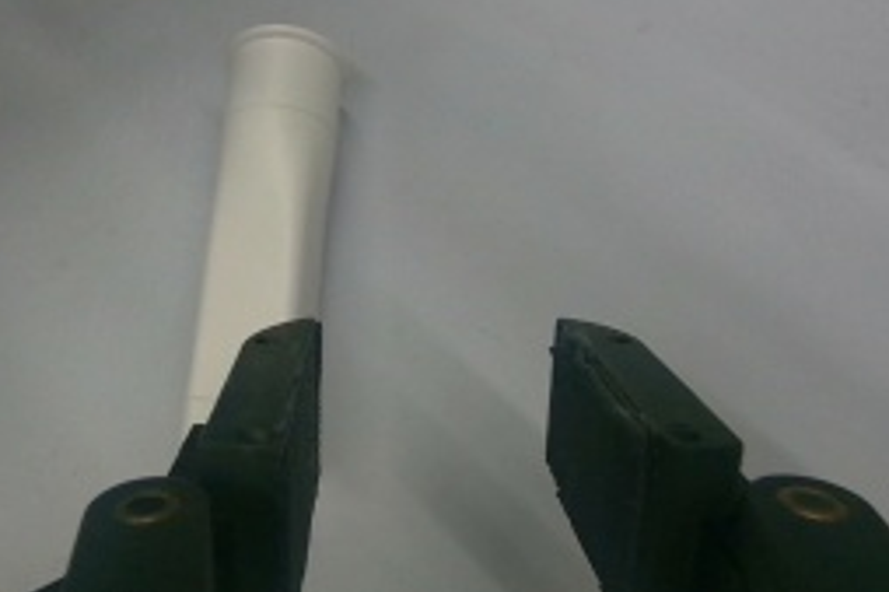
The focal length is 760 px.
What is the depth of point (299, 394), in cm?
8.3
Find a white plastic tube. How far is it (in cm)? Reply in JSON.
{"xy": [260, 288], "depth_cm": 13.8}
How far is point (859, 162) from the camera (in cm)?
14.4
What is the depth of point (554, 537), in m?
0.13
